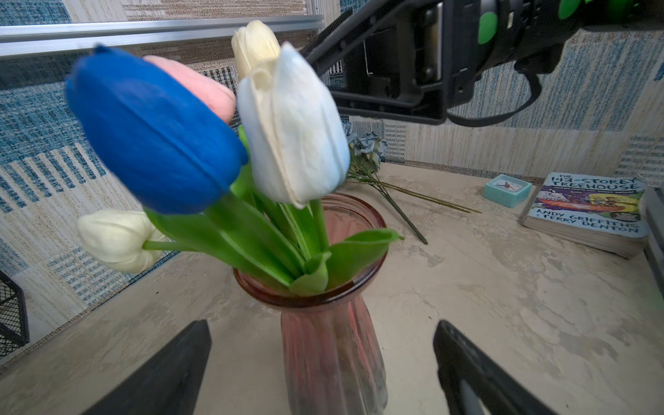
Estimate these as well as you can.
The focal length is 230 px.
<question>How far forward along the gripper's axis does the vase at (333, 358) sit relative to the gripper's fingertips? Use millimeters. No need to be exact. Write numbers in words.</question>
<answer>Forty millimetres.</answer>
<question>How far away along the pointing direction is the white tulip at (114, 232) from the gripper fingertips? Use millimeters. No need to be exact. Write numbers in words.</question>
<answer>Forty-four millimetres.</answer>
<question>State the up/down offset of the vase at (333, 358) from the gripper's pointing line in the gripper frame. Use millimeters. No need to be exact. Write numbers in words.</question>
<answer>Down eighty-one millimetres.</answer>
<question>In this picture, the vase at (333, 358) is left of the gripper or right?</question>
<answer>Right.</answer>
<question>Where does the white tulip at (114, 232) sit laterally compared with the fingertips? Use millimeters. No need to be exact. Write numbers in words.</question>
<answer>Left one hundred eight millimetres.</answer>
